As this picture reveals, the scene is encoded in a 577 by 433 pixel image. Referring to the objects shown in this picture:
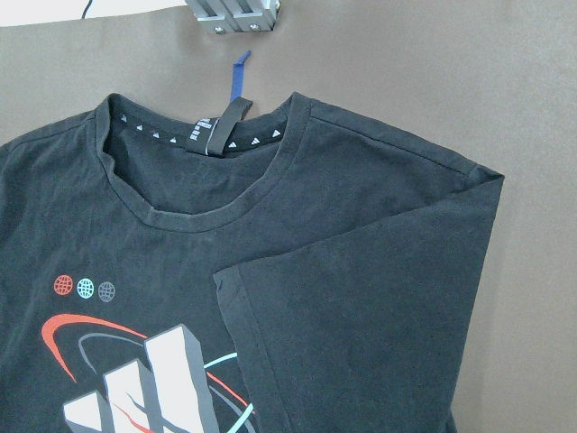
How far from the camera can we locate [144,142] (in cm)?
38.0

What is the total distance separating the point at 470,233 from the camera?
283 mm

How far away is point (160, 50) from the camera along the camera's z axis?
392mm

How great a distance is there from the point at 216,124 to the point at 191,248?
0.348 feet

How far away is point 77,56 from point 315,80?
256mm

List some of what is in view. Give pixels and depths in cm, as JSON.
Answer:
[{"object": "collar", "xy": [203, 193], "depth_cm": 35.3}, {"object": "metal bracket", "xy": [236, 13], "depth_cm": 34.1}]

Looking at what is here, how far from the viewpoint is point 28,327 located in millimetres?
384

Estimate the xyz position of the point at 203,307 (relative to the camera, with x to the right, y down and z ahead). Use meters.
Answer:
(-0.070, 0.074, 0.337)

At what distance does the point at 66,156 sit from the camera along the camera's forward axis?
0.40m

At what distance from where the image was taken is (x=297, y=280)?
316 millimetres

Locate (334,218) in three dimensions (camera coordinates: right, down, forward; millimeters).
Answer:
(34, 3, 316)

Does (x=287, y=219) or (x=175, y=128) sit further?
(x=175, y=128)

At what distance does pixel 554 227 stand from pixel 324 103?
0.602ft

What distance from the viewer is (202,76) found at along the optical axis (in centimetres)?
37.4

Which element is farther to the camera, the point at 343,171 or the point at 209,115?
the point at 209,115

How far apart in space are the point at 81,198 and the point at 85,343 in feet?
0.43

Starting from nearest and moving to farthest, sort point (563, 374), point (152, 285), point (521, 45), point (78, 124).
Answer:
point (563, 374) → point (521, 45) → point (152, 285) → point (78, 124)

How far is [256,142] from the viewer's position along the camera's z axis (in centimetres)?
34.7
